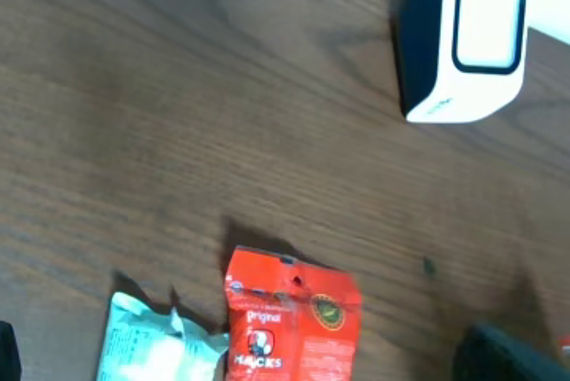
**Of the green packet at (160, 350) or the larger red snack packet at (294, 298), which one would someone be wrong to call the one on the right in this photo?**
the green packet

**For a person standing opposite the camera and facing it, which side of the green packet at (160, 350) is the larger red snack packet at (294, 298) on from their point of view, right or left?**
left

